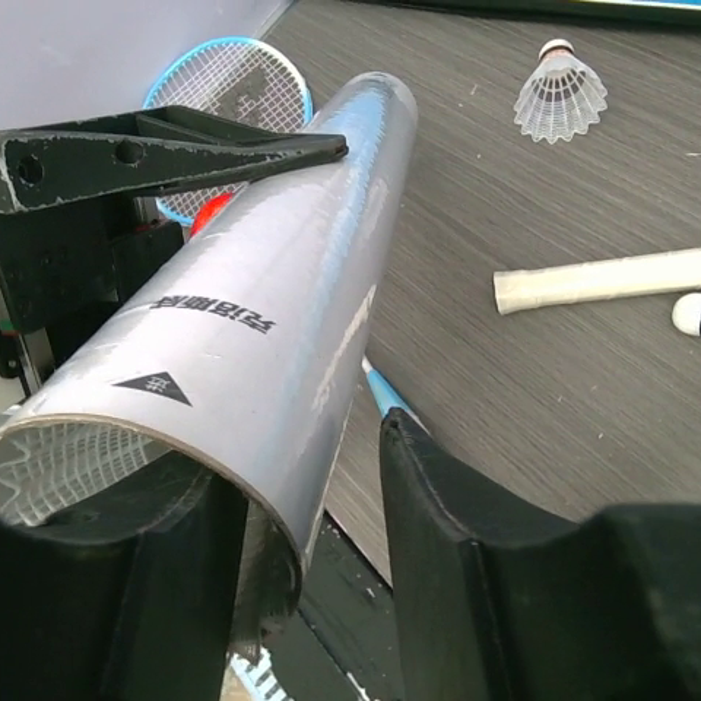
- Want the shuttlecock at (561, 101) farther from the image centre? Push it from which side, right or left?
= left
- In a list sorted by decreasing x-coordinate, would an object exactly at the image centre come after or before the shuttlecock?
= after
